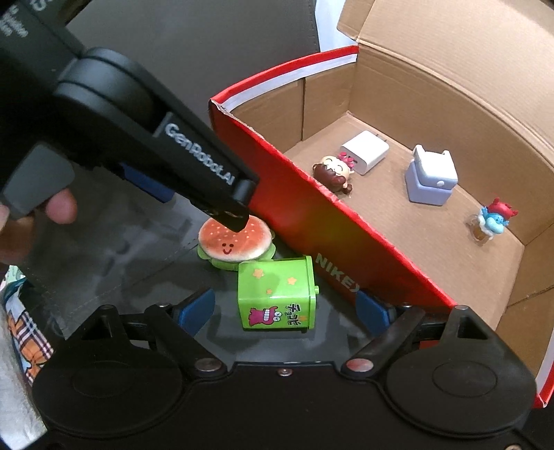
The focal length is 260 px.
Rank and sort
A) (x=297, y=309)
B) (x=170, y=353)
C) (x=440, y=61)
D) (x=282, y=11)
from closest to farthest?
1. (x=170, y=353)
2. (x=297, y=309)
3. (x=440, y=61)
4. (x=282, y=11)

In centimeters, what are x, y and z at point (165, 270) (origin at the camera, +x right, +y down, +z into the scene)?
(-10.5, 3.7, 21.3)

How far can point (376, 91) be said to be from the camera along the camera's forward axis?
27.4 centimetres

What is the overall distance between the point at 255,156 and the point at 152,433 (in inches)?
6.11

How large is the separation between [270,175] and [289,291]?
2.96 inches

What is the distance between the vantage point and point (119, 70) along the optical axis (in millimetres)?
47

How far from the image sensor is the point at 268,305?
163 mm

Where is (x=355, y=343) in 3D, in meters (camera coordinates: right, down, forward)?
(0.058, 0.092, 0.189)

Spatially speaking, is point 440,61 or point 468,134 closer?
point 440,61

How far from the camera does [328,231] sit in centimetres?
15.0

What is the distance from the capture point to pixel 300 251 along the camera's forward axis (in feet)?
0.697

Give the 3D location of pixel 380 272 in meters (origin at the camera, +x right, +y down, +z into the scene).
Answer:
(0.052, 0.023, 0.131)

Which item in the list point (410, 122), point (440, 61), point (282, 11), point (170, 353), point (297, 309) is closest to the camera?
point (170, 353)

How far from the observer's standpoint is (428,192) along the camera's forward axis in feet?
0.775

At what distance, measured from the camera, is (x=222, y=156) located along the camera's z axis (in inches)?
3.11

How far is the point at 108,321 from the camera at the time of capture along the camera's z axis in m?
0.070

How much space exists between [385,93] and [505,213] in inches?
7.65

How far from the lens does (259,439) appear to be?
0.036 m

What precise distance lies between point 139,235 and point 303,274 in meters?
0.163

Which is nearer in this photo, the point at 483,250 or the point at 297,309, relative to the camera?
the point at 297,309

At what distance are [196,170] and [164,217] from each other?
0.185 m

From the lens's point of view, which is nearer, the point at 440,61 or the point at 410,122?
the point at 440,61

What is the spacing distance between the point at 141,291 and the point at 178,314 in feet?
0.444
